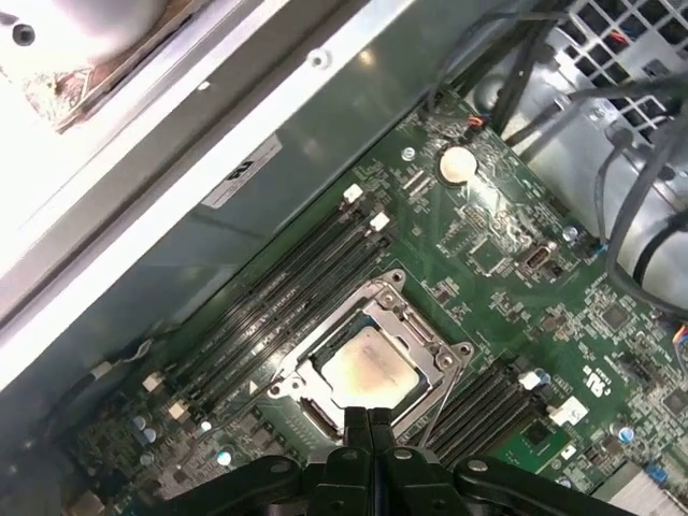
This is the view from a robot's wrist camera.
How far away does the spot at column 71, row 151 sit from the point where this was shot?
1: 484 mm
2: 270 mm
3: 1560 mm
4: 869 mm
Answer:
2
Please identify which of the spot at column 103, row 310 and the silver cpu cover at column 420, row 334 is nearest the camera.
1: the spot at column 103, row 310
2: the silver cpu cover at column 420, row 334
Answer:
1
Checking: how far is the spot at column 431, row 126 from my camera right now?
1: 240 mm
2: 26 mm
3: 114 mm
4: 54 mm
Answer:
1
